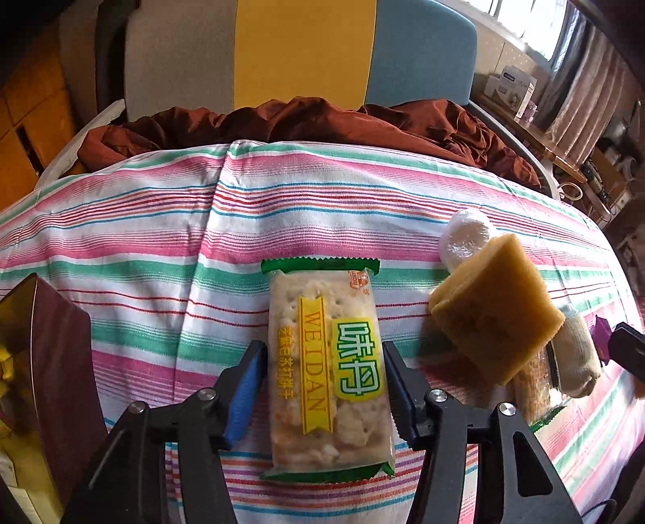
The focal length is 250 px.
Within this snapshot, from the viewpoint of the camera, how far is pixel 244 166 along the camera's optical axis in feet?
0.62

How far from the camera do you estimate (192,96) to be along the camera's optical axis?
0.49m

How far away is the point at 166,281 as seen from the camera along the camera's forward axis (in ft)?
0.41

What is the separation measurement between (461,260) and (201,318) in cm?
15.7

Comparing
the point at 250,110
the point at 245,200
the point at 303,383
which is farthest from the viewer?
the point at 250,110

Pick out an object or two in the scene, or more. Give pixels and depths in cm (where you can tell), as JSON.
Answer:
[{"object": "green-edged cracker packet", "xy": [329, 363], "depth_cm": 9.5}, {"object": "clear plastic-wrapped ball", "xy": [464, 242]}, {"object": "yellow sponge", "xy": [496, 319], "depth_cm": 9.6}, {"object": "striped tablecloth", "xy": [161, 242], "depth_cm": 14.1}, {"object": "dark brown box", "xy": [48, 371]}]

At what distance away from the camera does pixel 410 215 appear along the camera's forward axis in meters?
0.18

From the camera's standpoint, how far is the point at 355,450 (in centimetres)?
7.7

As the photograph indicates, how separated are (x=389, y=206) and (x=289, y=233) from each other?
0.08 m

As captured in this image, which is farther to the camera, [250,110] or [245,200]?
[250,110]

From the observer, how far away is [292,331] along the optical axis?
10.3cm

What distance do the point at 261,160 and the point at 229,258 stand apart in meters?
0.10

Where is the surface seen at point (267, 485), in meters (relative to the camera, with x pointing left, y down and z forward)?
(0.025, 0.096, 0.085)

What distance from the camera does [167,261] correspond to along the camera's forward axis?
0.13 meters

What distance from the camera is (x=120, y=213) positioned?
152mm

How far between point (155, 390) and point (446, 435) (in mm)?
125

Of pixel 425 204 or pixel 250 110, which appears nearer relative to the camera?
pixel 425 204

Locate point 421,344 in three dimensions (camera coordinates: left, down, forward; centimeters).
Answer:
(-5.6, 3.5, 12.8)
